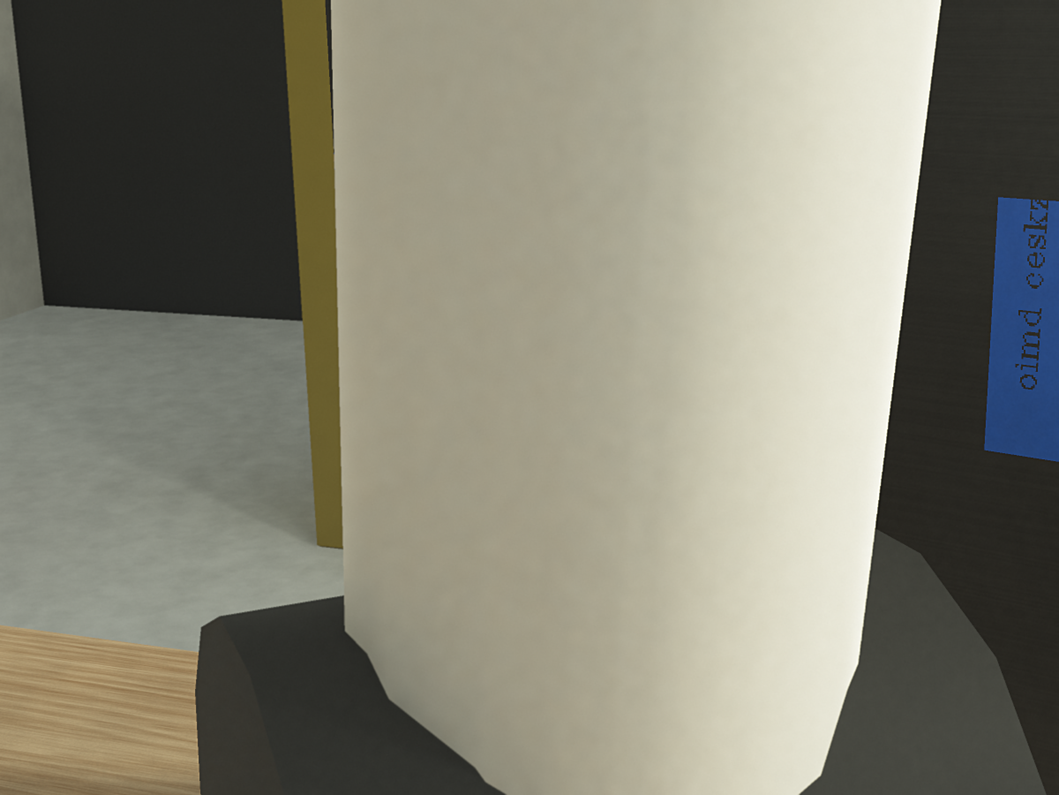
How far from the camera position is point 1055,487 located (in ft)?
0.999

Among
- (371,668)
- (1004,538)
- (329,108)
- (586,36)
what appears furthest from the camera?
(329,108)

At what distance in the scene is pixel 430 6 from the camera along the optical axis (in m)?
0.147

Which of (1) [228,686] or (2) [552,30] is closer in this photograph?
(2) [552,30]

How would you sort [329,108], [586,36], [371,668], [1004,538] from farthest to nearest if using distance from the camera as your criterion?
[329,108], [1004,538], [371,668], [586,36]

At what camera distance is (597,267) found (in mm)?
150

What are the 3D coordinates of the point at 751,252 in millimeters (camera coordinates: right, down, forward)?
(21, -14, 151)

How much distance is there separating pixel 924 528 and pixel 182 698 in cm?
31.6

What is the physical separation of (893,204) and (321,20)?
7.971ft

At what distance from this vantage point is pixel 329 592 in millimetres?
2562

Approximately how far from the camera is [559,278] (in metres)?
0.151

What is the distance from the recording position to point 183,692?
55.9 cm

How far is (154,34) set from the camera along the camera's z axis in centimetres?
437.2

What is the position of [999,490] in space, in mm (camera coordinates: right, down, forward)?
(91, 18, 311)

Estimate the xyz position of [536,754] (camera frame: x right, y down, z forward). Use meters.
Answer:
(0.001, 0.038, 0.172)

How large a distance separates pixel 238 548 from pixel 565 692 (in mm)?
2653

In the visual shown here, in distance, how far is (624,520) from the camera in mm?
159

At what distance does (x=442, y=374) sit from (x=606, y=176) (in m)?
0.028

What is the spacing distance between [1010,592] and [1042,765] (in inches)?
1.43

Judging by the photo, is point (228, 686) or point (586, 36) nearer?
point (586, 36)

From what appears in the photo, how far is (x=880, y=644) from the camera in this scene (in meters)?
0.198
